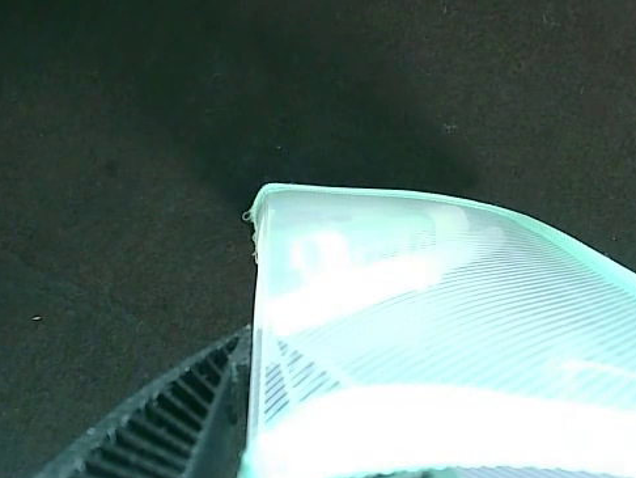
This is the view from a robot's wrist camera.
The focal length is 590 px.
(1) How far from the camera would you say the point at 287,34 is?
[a] 0.09 meters [b] 0.04 meters [c] 0.19 meters [d] 0.02 meters
Solution: c
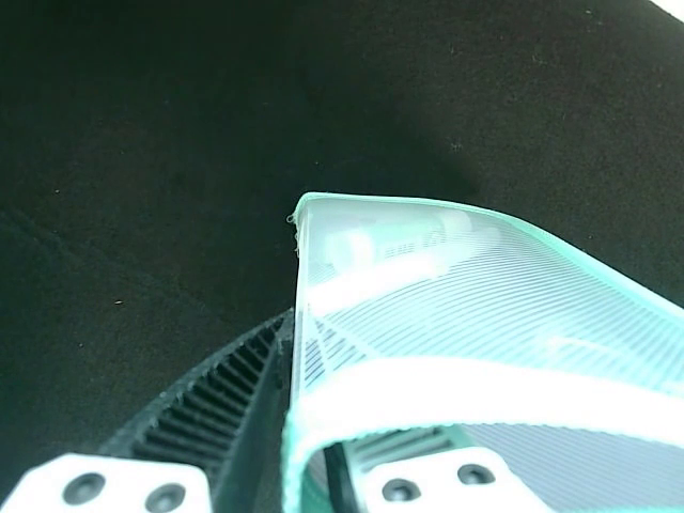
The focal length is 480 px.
(2) How far from the camera would you say the point at 611,235 is?
[a] 0.11 meters [b] 0.21 meters
Solution: b
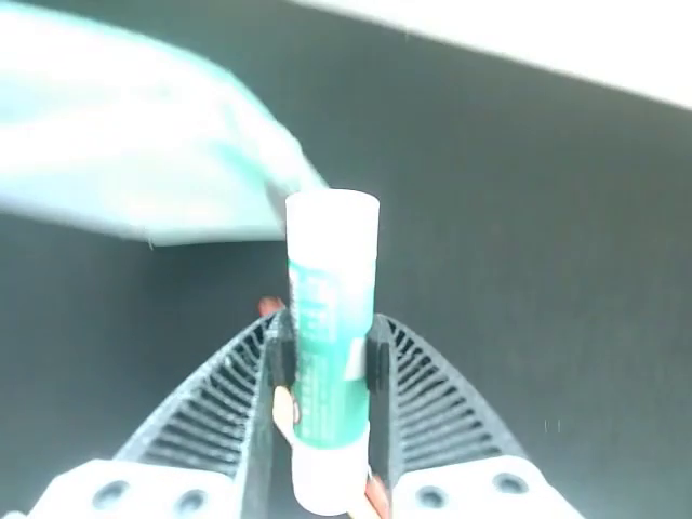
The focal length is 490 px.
(3) How far from the camera would you say the glue stick seen at 332,293 is?
[a] 0.13 meters [b] 0.25 meters [c] 0.03 meters [d] 0.06 meters
Solution: a
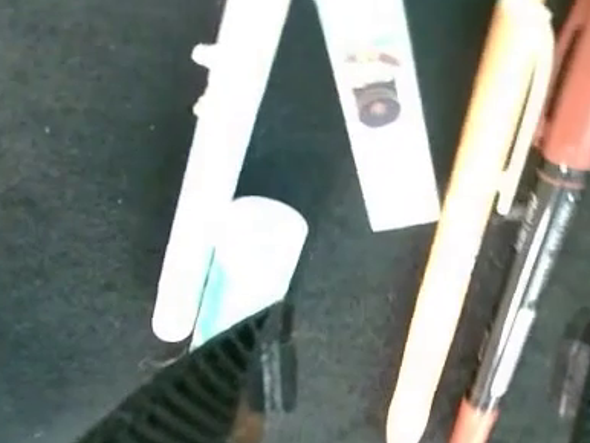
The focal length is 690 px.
(4) How far from the camera would you say the eraser seen at 370,107 is?
[a] 0.17 meters [b] 0.10 meters
Solution: a
